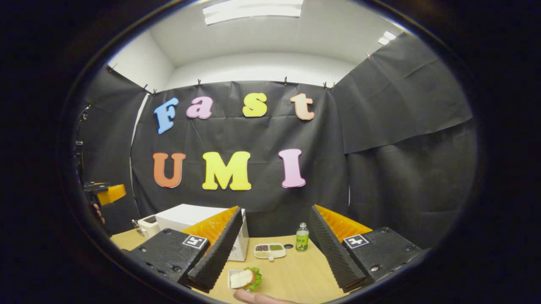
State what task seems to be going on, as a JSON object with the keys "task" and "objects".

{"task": "handling food items on a table with a gripper", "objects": ["sandwich", "bottle"]}

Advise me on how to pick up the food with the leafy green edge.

Grip it gently from the sides so that it isn't squashed and its filling stays in place.

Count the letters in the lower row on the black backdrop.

There are three letters in the lower row.

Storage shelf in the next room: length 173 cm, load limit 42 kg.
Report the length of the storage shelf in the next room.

The storage shelf is 173 cm long.

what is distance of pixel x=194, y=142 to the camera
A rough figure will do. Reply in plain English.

Along the camera's viewing axis, pixel x=194, y=142 is 89 centimeters out.

